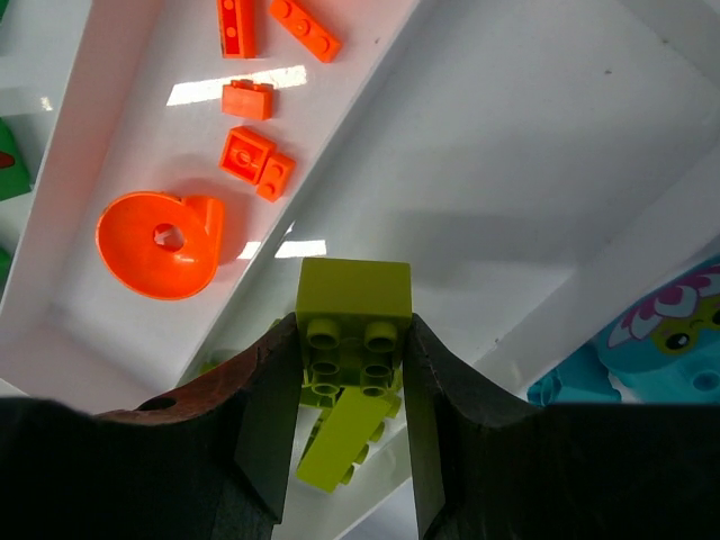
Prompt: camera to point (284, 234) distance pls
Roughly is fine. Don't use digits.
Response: Eighteen centimetres

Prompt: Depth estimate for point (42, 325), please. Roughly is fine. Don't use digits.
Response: Twenty-two centimetres

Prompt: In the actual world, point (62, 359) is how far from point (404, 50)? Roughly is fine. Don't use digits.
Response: Twenty-two centimetres

